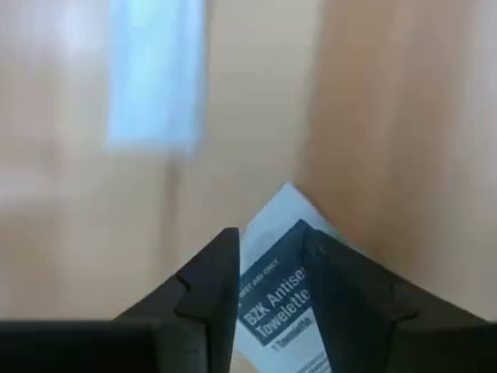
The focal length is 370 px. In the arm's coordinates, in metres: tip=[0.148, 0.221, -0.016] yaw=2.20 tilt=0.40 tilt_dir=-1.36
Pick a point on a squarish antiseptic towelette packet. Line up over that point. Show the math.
Squarish antiseptic towelette packet: at (286, 298)
Going straight down, the gripper lands at: (275, 242)
Error right in the image ~ 0.005 m
Error up in the image ~ -0.014 m
Image right, in the arm's axes = (cos(yaw), sin(yaw)) = (cos(2.20), sin(2.20)) = (-0.589, 0.808)
Image up, in the arm's axes = (-sin(yaw), cos(yaw)) = (-0.808, -0.589)
Move = error right * image right + error up * image up = 0.005 * (-0.589, 0.808) + (-0.014) * (-0.808, -0.589) = (0.008, 0.012) m
Target = tip + move = (0.148, 0.221) + (0.008, 0.012) = (0.156, 0.233) m
Length of the move = sqrt(0.008**2 + 0.012**2) = 0.014 m
Lined up already (within 0.02 m)? 0.014 < 0.02, so yes
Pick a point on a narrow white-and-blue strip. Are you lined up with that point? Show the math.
Narrow white-and-blue strip: at (155, 56)
Going straight down, the gripper lands at: (275, 242)
Error right in the image ~ -0.033 m
Error up in the image ~ 0.053 m
Image right, in the arm's axes = (cos(yaw), sin(yaw)) = (cos(2.20), sin(2.20)) = (-0.589, 0.808)
Image up, in the arm's axes = (-sin(yaw), cos(yaw)) = (-0.808, -0.589)
Move = error right * image right + error up * image up = -0.033 * (-0.589, 0.808) + 0.053 * (-0.808, -0.589) = (-0.023, -0.058) m
Target = tip + move = (0.148, 0.221) + (-0.023, -0.058) = (0.125, 0.163) m
Length of the move = sqrt((-0.023)**2 + (-0.058)**2) = 0.062 m
Lined up (within 0.02 m)? 0.062 >= 0.02, so no
